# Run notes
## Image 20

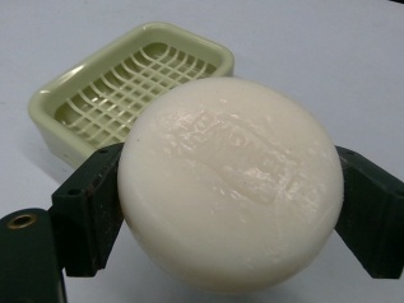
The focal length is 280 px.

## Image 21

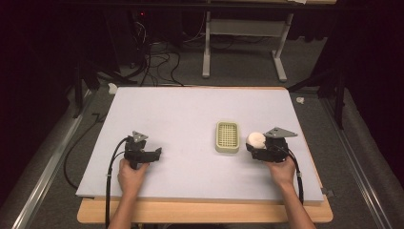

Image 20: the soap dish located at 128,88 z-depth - 19.5 cm
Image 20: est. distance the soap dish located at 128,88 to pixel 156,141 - 13.3 cm
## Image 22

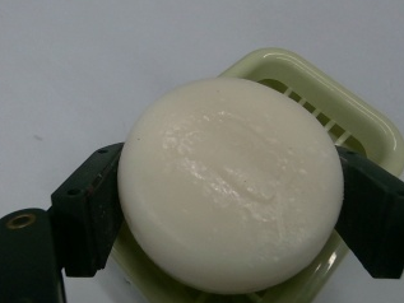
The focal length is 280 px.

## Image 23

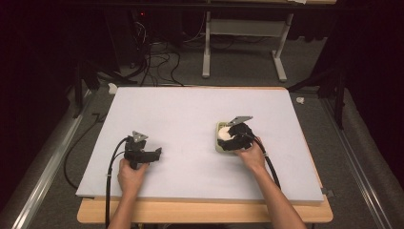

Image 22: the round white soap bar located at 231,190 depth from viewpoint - 6.9 cm
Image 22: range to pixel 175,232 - 6.6 cm
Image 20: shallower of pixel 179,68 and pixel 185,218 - pixel 185,218
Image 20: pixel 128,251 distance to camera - 14.4 cm
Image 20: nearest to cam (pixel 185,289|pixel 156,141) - pixel 156,141
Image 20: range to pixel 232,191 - 7.0 cm
